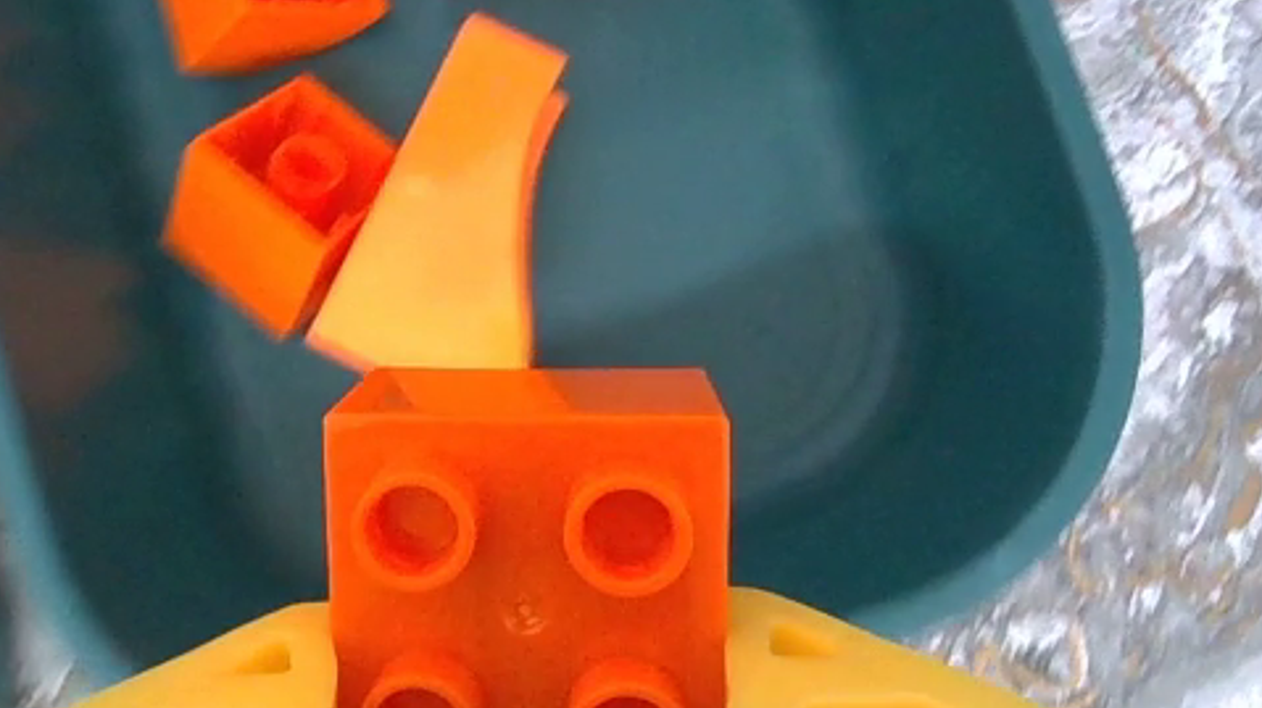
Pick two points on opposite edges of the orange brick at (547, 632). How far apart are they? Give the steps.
Actual size ≈ 2.9 cm
Endpoints: (333, 632), (723, 632)
Size in the image = 723 - 333 = 390 px
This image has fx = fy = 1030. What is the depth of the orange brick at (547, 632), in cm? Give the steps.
Depth = focal length · actual size / size in the image = 1030 · 2.9 / 390 = 7.7 cm
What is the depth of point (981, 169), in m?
0.171
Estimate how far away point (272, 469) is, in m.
0.205
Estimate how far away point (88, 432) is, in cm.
16.1
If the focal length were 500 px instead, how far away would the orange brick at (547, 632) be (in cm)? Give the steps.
Depth = focal length · actual size / size in the image = 500 · 2.9 / 390 = 3.7 cm
